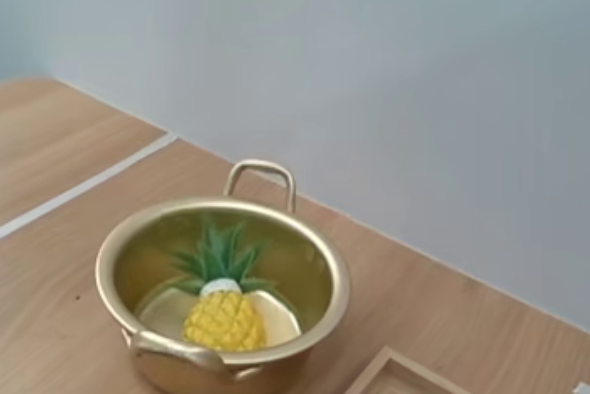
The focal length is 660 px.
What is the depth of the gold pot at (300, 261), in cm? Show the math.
Actual size ≈ 15.7 cm
Opposite edges: (182, 199), (278, 390)
Size in pixels = √((278 - 182)² + (390 - 199)²) = 214 px
Depth = focal length · actual size / size in pixels = 660 · 15.7 / 214 = 48.4 cm
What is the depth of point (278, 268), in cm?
49.4
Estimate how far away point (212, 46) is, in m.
0.604
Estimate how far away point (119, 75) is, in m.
0.702
